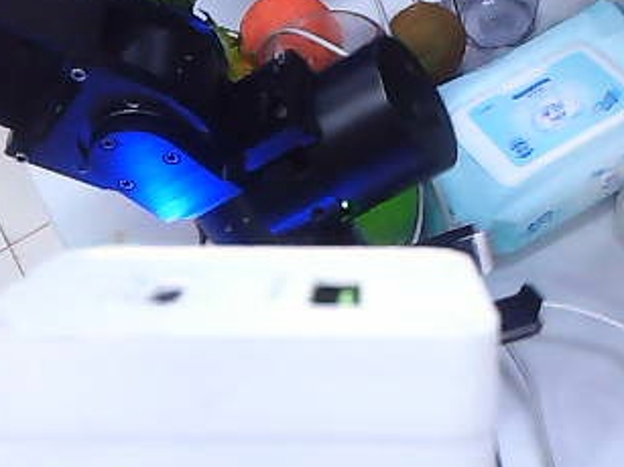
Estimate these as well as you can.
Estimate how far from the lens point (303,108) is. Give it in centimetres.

35 cm

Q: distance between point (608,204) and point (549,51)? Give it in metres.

0.11 m

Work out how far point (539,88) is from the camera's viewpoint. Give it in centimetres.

58 cm

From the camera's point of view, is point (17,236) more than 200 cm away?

no

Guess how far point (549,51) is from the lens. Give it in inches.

23 in

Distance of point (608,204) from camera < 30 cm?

no

